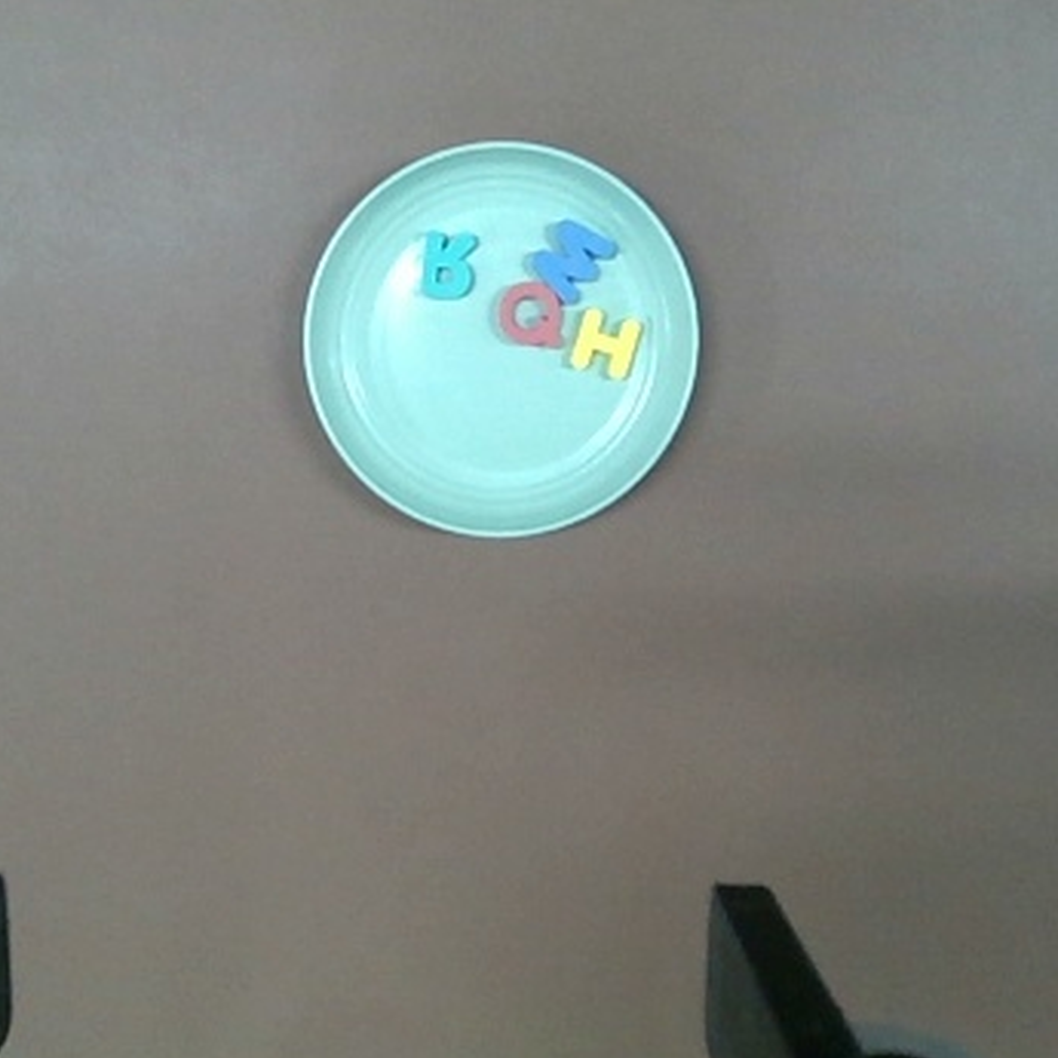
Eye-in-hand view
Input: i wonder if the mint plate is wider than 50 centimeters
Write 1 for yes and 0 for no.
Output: 0
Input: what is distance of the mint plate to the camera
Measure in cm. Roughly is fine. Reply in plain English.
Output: Approximately 63 centimeters.
